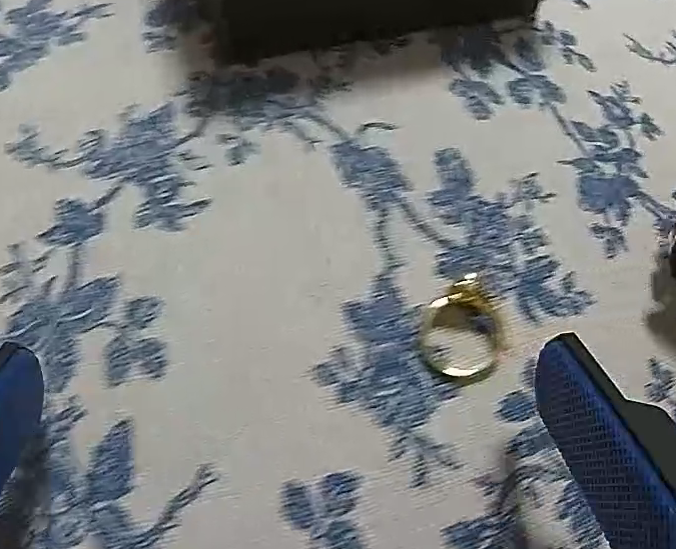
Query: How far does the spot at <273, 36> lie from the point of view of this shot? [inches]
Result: Approximately 7.1 in.
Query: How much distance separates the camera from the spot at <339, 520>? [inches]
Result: About 4.8 in from the camera.
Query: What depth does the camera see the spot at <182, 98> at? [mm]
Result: 177 mm, roughly.
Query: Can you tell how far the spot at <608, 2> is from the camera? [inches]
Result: 9.2 in.
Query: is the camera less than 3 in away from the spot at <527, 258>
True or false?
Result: false
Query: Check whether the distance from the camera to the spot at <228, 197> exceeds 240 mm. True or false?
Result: false
